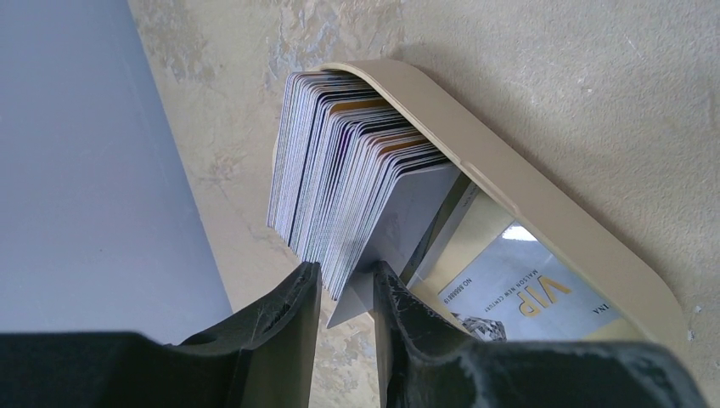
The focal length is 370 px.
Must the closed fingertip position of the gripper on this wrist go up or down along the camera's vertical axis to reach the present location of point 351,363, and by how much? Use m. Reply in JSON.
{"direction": "down", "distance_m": 0.103}

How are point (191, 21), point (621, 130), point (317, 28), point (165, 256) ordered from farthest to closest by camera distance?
point (165, 256)
point (191, 21)
point (317, 28)
point (621, 130)

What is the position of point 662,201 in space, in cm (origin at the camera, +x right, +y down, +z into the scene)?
(10.2, -0.2, 12.4)

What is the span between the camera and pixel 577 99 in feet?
0.43

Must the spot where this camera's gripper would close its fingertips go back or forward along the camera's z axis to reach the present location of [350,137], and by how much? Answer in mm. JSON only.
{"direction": "back", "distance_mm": 20}

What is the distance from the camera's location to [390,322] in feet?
0.28

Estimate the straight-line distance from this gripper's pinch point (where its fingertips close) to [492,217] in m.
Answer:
0.07

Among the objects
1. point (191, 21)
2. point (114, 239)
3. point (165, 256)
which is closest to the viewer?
point (191, 21)

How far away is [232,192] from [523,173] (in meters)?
0.27

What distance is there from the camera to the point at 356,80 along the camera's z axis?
0.15 metres

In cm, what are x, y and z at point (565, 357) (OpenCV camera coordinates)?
(1.8, 1.3, 3.2)

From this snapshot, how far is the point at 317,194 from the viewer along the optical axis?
0.15 metres

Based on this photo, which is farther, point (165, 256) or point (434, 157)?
point (165, 256)

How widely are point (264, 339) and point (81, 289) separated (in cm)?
40.2

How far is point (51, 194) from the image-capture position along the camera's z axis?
341mm

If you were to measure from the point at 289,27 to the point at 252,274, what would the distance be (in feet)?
0.79

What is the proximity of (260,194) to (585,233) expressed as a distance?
24.0 centimetres

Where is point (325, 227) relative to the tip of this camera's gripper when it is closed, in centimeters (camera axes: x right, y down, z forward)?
(-0.9, -1.7, 0.8)

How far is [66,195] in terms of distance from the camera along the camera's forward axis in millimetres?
349

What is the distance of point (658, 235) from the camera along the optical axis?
0.421 feet

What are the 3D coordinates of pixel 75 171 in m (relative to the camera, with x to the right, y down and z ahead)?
(-0.283, -0.035, 0.353)

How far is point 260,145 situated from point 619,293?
0.789ft

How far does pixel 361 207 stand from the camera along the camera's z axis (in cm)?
13.6

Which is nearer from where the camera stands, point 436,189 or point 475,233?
point 436,189

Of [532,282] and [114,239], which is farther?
[114,239]

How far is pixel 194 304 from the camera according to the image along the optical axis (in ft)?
1.47

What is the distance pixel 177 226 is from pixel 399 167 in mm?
385
